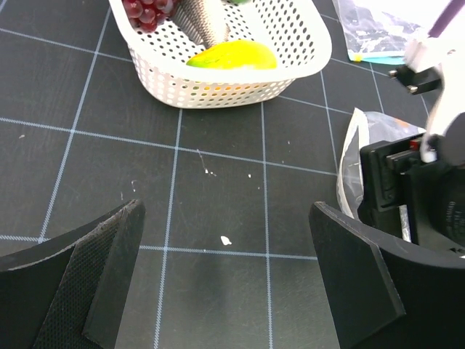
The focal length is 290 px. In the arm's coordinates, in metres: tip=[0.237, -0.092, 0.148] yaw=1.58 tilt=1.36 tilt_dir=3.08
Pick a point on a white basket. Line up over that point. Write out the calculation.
White basket: at (289, 25)
Going straight down, the gripper lands at: (182, 259)
Gap right in the image ≈ 0.112 m
Gap up in the image ≈ 0.301 m
Image right, in the arm's axes = (cos(yaw), sin(yaw)) = (cos(1.58), sin(1.58)) = (-0.009, 1.000)
Image up, in the arm's axes = (-sin(yaw), cos(yaw)) = (-1.000, -0.009)
Move = gap right × image right + gap up × image up = 0.112 × (-0.009, 1.000) + 0.301 × (-1.000, -0.009) = (-0.302, 0.109) m
Goal = tip + move = (0.237, -0.092) + (-0.302, 0.109) = (-0.065, 0.017) m
Length of the move = √((-0.302)² + 0.109²) = 0.321 m
Lined up before moving (within 0.02 m)? 0.321 ≥ 0.02, so no
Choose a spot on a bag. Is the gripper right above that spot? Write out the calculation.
Bag: at (370, 127)
Going straight down, the gripper lands at: (182, 259)
Gap right in the image ≈ 0.229 m
Gap up in the image ≈ 0.174 m
Image right, in the arm's axes = (cos(yaw), sin(yaw)) = (cos(1.58), sin(1.58)) = (-0.009, 1.000)
Image up, in the arm's axes = (-sin(yaw), cos(yaw)) = (-1.000, -0.009)
Move = gap right × image right + gap up × image up = 0.229 × (-0.009, 1.000) + 0.174 × (-1.000, -0.009) = (-0.176, 0.227) m
Goal = tip + move = (0.237, -0.092) + (-0.176, 0.227) = (0.061, 0.135) m
Length of the move = √((-0.176)² + 0.227²) = 0.287 m
Lined up (within 0.02 m)? 0.287 ≥ 0.02, so no
